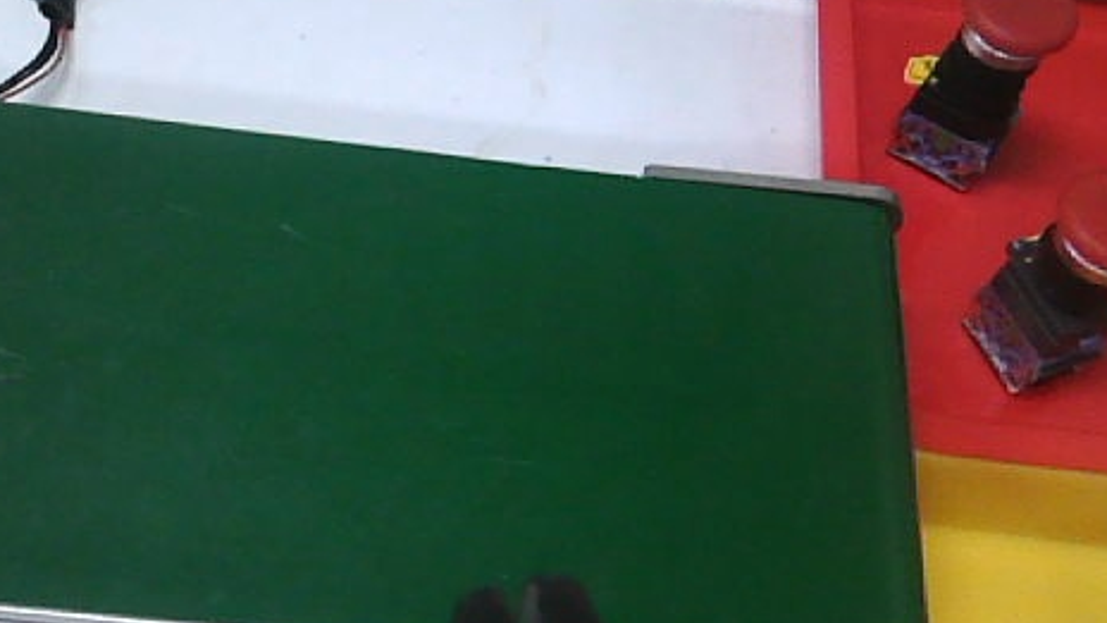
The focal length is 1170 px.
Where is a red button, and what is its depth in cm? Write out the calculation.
Location: (1017, 8)
Edges: (965, 11), (1077, 11)
Apparent size = 1077 - 965 = 112 px
Physical size: about 3.5 cm
Depth = focal length * physical size / apparent size = 1170 * 3.5 / 112 = 36.6 cm
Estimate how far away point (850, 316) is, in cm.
33.4
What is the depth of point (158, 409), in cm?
30.6
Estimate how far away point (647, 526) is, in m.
0.300
